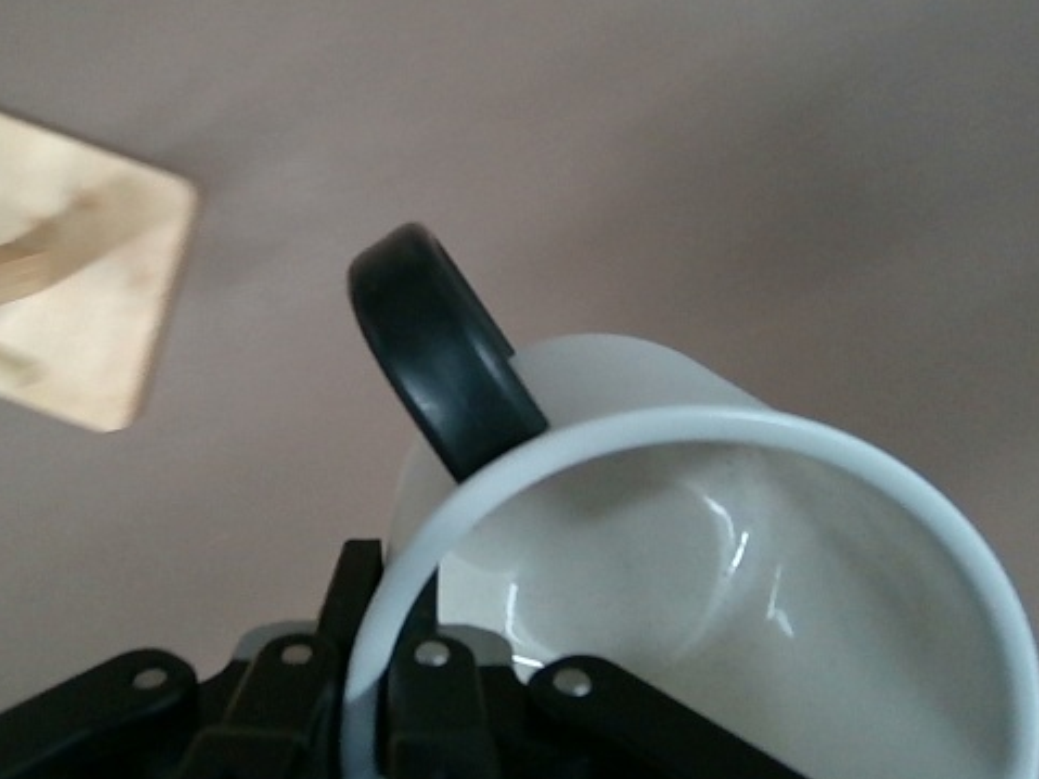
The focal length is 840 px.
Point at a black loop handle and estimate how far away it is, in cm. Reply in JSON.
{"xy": [439, 346], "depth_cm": 11.8}
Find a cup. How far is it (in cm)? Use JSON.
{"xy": [601, 502], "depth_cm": 19.2}
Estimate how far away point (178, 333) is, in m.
0.50
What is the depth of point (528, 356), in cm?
16.9
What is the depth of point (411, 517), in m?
0.13
